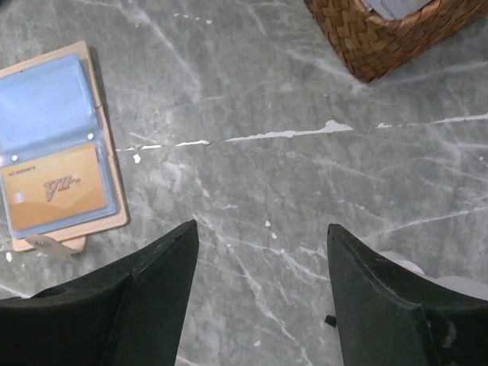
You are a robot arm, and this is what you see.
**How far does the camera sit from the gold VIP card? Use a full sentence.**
From the lens, the gold VIP card is about 283mm away.

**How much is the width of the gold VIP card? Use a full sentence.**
The width of the gold VIP card is 53mm.

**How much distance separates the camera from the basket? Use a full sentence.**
The basket lies at roughly 207mm from the camera.

